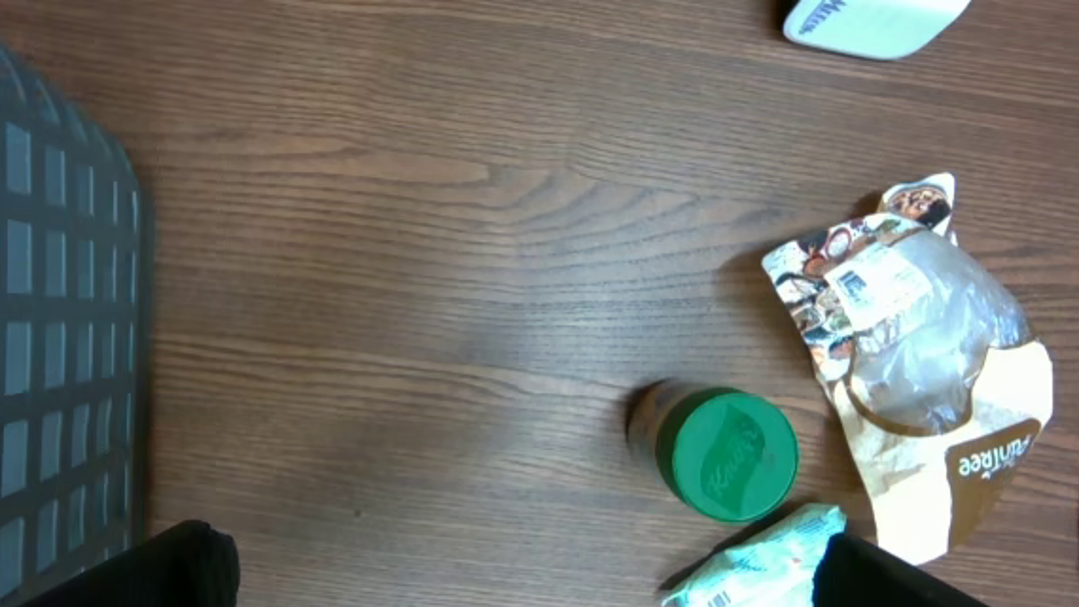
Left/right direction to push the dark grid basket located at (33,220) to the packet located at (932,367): right.
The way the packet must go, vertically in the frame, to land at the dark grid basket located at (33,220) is up.
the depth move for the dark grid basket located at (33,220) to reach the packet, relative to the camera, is farther
